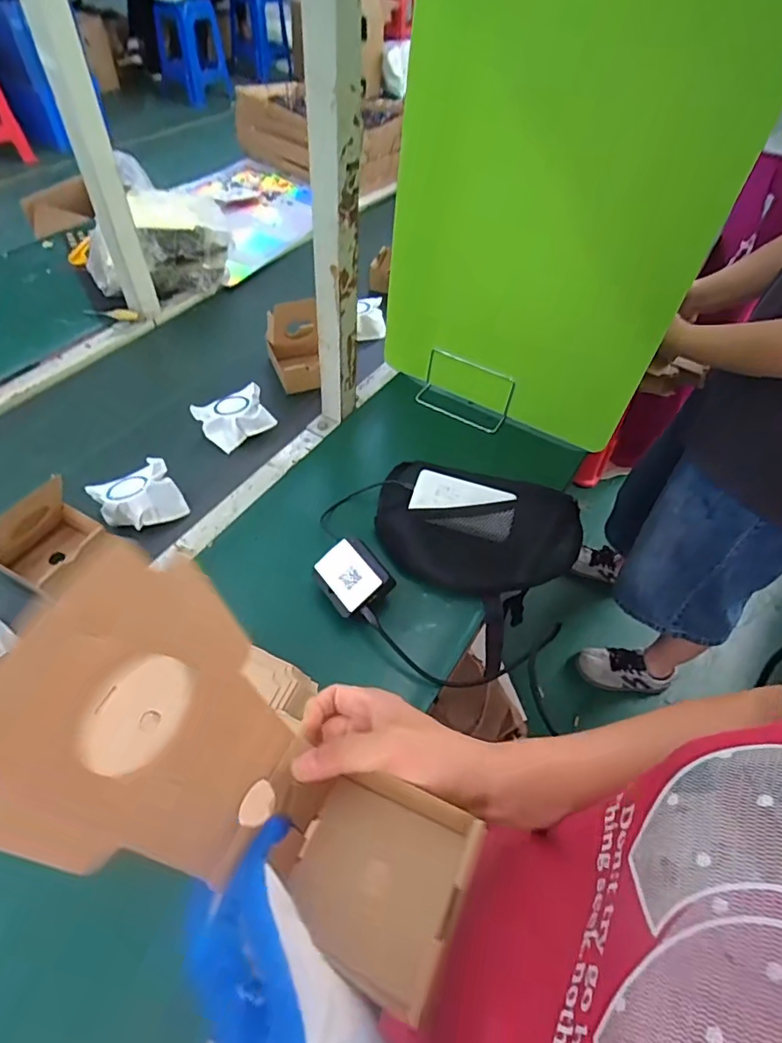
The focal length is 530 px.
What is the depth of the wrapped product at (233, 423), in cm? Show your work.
Endpoints: (196, 421), (259, 387)
Actual span: about 11.1 cm
Span in the image = sqrt((259 - 196)^2 + (421 - 387)^2) = 72 px
Distance from the camera = focal length * actual span / span in the image = 530 * 11.1 / 72 = 81.7 cm
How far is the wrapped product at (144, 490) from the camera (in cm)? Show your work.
Endpoints: (102, 517), (175, 483)
Actual span: about 10.8 cm
Span in the image = sqrt((175 - 102)^2 + (517 - 483)^2) = 81 px
Distance from the camera = focal length * actual span / span in the image = 530 * 10.8 / 81 = 70.7 cm
